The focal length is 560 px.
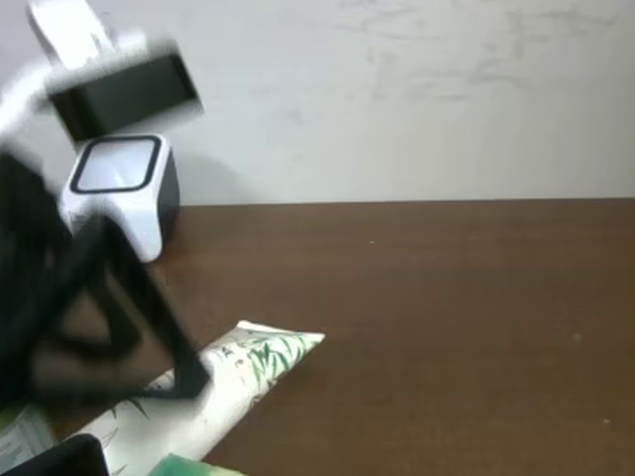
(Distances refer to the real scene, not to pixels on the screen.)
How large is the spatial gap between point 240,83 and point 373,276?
0.253 metres

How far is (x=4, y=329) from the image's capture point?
0.174m

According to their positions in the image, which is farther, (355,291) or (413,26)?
(413,26)

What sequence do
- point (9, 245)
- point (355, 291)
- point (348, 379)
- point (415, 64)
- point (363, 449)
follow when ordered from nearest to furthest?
point (9, 245), point (363, 449), point (348, 379), point (355, 291), point (415, 64)

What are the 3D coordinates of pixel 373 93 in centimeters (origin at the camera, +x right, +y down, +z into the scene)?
(6.0, -14.8, 57.5)

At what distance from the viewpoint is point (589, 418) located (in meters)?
0.311

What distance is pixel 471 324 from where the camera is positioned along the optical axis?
1.335 ft

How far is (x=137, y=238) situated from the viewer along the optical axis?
0.526m

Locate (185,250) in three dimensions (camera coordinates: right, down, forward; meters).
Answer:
(-0.126, 0.013, 0.558)

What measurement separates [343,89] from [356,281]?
21.4 cm

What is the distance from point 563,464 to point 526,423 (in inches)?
1.33

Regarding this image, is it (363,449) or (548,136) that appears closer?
(363,449)

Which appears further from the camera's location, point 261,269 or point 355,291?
point 261,269

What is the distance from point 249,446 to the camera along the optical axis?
322mm

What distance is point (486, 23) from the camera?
0.529 meters

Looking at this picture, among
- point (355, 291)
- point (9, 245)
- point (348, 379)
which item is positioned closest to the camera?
point (9, 245)

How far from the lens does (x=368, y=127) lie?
1.943 ft

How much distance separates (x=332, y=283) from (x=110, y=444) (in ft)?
0.785

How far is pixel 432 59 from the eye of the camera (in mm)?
552

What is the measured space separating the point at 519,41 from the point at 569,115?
94mm

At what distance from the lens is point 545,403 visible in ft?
1.070

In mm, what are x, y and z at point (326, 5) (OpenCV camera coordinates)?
(10, -222, 543)

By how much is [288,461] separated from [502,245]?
303 millimetres
